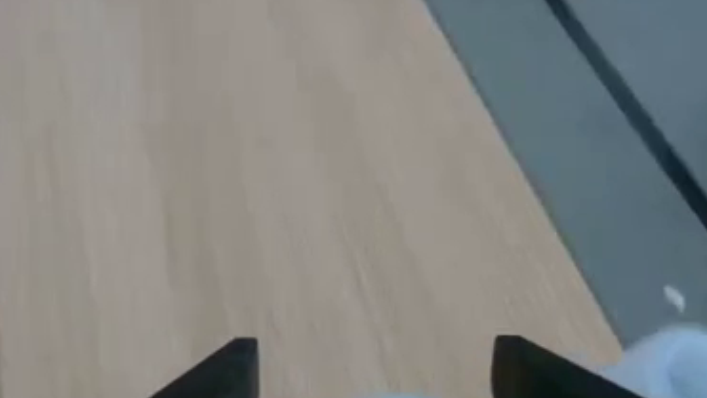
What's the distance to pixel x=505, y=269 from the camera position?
That's 22.2 cm.
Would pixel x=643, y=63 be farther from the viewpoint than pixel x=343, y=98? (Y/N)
Y
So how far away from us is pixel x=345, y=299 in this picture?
It's about 20.2 cm away.
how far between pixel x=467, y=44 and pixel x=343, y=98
My estimate is 156.2 cm.
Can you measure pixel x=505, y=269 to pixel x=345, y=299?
It comes to 6.1 cm.
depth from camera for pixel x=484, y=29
I'd say 179.1 cm.
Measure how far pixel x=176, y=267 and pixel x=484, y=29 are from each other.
About 172.1 cm, straight-line.
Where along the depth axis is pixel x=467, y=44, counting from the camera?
The camera is 173.9 cm from pixel x=467, y=44.
